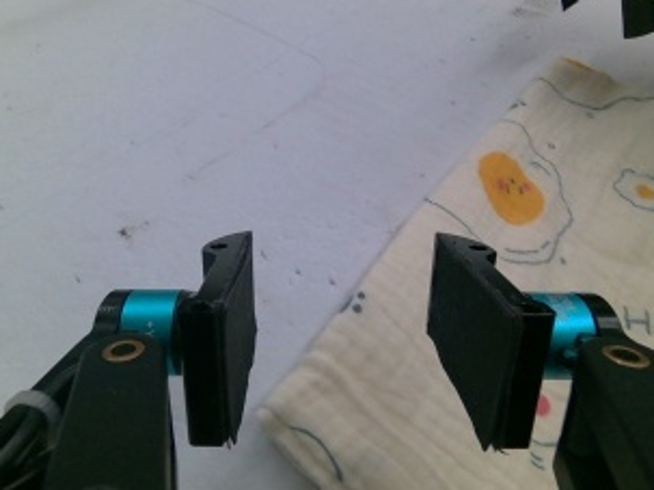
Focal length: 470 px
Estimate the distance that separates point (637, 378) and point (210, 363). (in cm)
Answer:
6.1
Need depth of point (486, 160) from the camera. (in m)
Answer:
0.226
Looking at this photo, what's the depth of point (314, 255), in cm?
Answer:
19.5
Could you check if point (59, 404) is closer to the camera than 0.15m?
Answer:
Yes
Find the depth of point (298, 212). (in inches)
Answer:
8.2
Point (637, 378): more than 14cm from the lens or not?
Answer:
No
